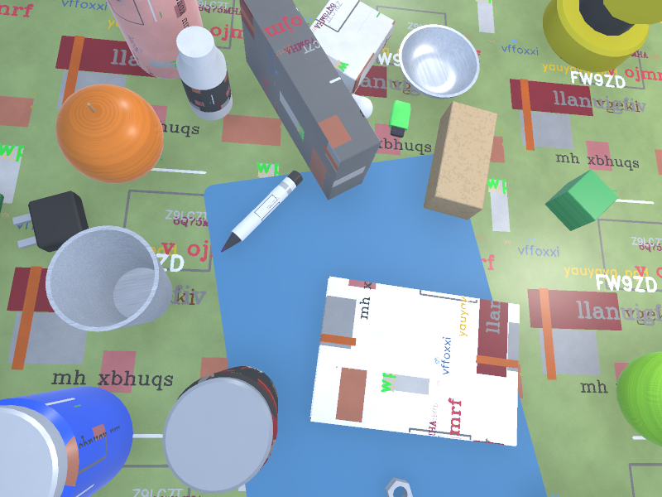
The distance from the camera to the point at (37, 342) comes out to 37cm.
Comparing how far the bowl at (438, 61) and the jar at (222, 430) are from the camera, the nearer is the jar.
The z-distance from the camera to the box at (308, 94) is 35cm.
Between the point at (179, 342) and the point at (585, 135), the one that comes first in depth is the point at (179, 342).
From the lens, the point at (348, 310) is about 39cm away.
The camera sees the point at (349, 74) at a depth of 44cm.
